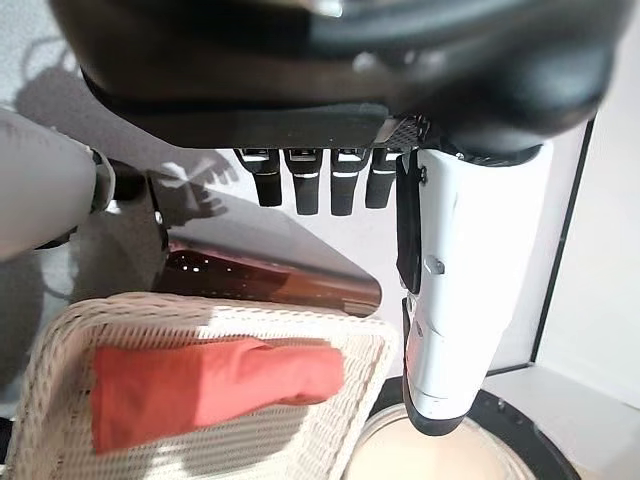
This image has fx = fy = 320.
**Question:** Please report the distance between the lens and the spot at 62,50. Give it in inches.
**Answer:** It's 19.0 inches away.

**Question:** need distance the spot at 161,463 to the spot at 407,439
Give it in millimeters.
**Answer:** ~378 millimeters

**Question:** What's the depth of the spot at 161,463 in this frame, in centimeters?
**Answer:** The depth is 32.5 centimeters.

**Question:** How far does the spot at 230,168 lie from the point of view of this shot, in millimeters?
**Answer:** It's 660 millimeters away.

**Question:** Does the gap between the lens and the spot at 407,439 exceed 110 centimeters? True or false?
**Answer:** false

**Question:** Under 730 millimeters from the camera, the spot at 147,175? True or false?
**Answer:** true

